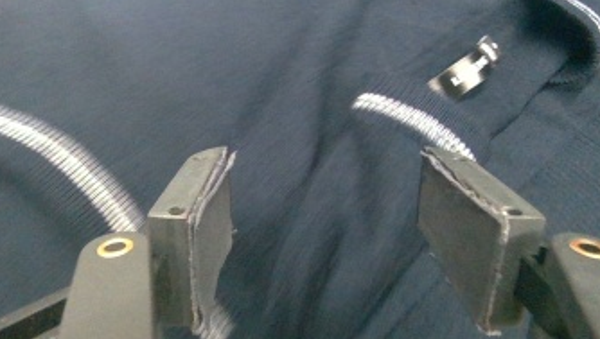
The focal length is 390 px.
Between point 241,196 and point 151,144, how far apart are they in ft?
0.155

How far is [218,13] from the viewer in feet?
0.731

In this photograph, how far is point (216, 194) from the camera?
0.085 m

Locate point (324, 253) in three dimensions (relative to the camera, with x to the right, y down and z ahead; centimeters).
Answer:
(0.9, 3.2, 15.2)

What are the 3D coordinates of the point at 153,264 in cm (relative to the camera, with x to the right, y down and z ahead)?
(-2.5, 1.6, 6.7)

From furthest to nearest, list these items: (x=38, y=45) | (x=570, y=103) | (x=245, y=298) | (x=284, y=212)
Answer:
(x=570, y=103) → (x=38, y=45) → (x=284, y=212) → (x=245, y=298)

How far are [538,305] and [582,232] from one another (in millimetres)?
140

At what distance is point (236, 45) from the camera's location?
0.211 m

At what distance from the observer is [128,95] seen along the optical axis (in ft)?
0.592

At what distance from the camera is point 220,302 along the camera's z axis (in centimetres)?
13.6

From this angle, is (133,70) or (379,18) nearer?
(133,70)

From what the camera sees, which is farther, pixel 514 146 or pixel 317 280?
pixel 514 146

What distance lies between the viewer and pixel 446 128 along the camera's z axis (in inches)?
7.49

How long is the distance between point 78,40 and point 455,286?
0.205 metres

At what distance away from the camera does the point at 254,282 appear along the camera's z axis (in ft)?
0.474

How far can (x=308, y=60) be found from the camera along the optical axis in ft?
0.701

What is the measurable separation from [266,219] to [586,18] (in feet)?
0.717

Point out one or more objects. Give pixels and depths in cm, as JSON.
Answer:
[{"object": "collar label", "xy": [466, 76], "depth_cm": 21.8}, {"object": "dark fabric", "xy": [326, 208], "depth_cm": 16.3}]
